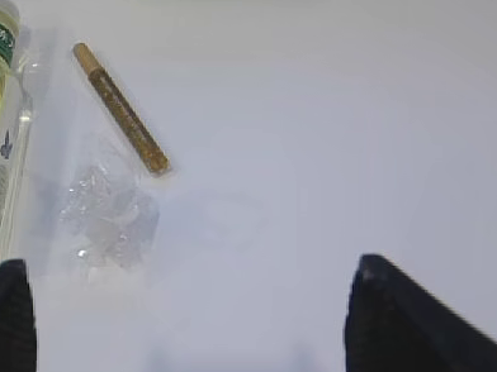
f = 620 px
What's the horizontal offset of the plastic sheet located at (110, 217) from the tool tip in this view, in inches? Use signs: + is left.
1.7

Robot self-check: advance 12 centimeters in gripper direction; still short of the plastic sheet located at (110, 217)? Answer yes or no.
Yes.

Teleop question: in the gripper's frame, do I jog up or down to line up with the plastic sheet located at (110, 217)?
down

